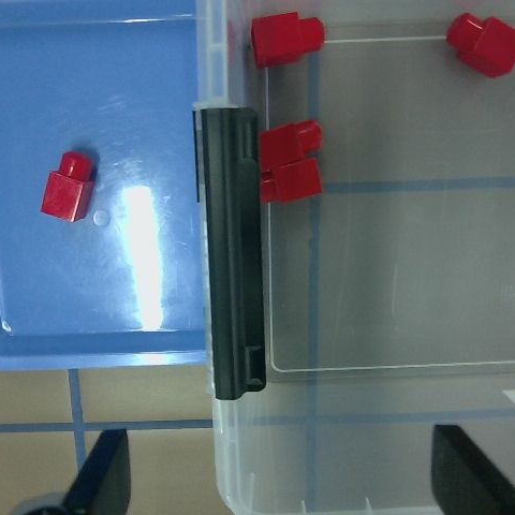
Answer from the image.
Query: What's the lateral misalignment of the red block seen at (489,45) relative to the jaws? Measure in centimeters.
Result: 18.0 cm right
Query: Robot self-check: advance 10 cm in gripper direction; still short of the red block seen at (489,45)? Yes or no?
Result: Yes
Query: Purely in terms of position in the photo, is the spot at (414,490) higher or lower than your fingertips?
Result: Lower
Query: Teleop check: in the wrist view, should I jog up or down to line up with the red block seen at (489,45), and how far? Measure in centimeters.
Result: 19.6 cm up
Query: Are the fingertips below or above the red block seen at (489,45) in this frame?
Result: Below
